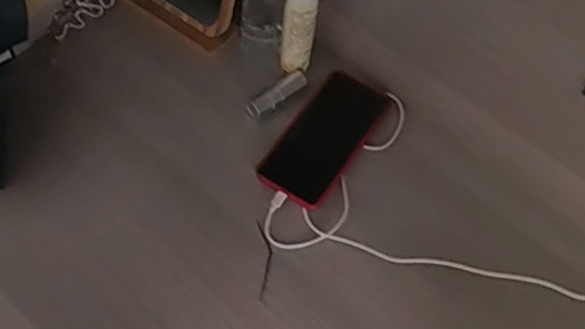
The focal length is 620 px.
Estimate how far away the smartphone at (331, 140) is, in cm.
67.2
